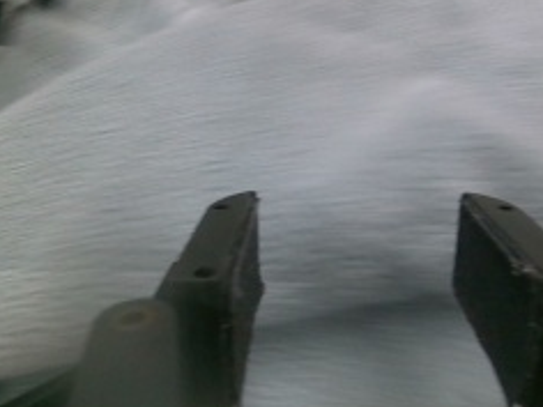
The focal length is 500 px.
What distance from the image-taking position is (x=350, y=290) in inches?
6.29

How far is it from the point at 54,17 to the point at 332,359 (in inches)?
9.11

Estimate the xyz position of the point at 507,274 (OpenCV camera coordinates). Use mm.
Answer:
(39, 12, 79)

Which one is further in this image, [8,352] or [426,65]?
[426,65]

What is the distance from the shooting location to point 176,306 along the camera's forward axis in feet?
0.230

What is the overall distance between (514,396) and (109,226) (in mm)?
141

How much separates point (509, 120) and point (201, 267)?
168mm

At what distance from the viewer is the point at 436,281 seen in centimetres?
15.6

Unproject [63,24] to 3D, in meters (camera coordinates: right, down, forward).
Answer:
(-0.108, -0.094, 0.271)

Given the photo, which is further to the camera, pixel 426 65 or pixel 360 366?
pixel 426 65

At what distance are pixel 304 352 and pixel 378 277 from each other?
1.34 inches

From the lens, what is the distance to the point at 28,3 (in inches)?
10.71

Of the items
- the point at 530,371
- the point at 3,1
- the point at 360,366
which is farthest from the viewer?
the point at 3,1

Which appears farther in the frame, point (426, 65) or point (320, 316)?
point (426, 65)

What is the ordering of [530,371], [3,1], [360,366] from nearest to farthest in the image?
[530,371]
[360,366]
[3,1]

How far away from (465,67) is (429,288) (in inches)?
4.67

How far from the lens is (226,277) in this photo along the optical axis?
72 mm

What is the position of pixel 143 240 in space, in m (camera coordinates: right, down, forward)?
(-0.043, 0.013, 0.175)

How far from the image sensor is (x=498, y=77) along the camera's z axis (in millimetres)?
216

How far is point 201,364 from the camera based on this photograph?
0.240ft

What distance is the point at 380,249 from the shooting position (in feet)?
0.524

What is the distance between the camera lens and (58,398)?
6.2cm

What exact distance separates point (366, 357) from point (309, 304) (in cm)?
2.5
